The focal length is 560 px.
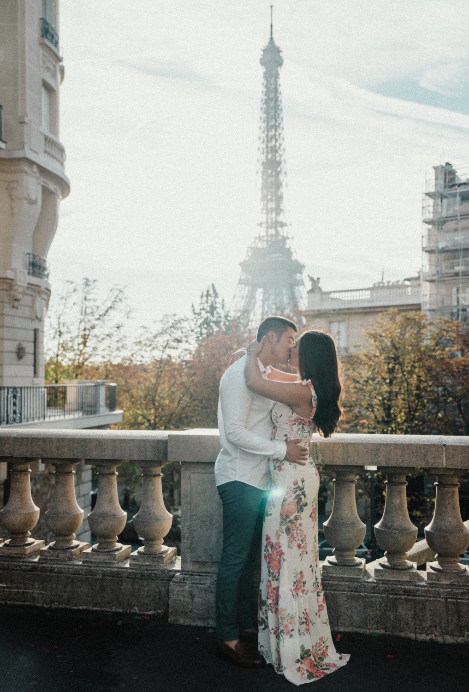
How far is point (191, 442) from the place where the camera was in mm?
4008

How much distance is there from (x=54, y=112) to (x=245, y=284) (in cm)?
4169

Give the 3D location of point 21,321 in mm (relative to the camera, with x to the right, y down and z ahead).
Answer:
(-8066, -917, 21234)

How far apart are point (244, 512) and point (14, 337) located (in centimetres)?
1928

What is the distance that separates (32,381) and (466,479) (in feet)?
59.5

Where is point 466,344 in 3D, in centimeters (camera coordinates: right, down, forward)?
(1043, -7, 2527)

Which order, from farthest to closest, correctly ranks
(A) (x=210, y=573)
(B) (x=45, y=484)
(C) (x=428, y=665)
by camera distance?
(B) (x=45, y=484), (A) (x=210, y=573), (C) (x=428, y=665)

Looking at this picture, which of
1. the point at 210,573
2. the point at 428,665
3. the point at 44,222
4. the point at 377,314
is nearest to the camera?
the point at 428,665

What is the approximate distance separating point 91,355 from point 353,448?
31.1 metres

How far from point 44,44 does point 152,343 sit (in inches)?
601

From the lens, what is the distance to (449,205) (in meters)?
39.6

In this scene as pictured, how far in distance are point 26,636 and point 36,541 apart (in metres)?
0.87

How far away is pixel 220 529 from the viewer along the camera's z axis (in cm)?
407

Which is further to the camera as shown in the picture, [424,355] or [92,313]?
[92,313]

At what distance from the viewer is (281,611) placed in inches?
134

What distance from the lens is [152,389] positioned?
2897 cm

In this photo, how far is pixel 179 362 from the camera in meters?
29.9

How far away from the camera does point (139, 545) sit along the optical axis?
21.6 metres

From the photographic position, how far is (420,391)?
23984mm

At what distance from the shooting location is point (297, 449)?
347 centimetres

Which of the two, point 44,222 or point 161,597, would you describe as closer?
point 161,597

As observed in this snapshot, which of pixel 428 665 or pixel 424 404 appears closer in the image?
pixel 428 665

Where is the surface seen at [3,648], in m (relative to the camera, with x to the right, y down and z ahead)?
(-1.49, 1.96, 3.62)
